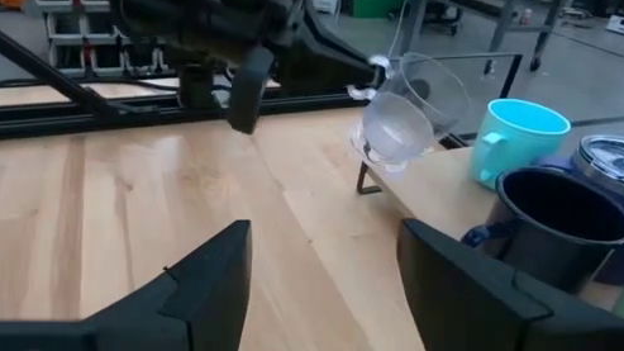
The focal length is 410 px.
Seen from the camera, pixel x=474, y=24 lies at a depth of 482.8 centimetres.
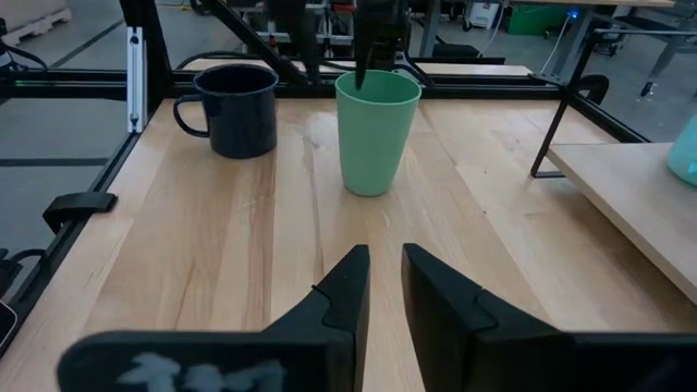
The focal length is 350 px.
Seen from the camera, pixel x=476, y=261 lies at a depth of 34.1 centimetres.
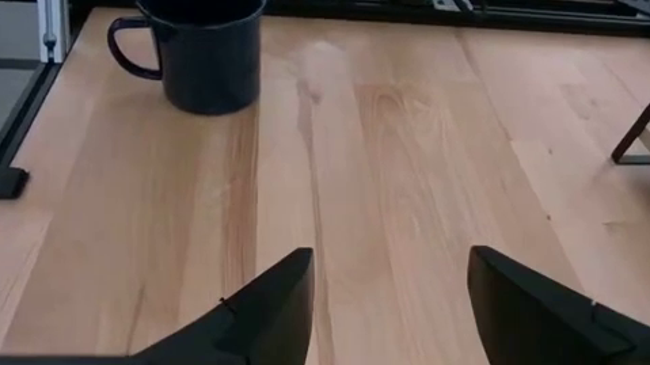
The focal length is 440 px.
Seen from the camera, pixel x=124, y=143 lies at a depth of 36.5 centimetres.
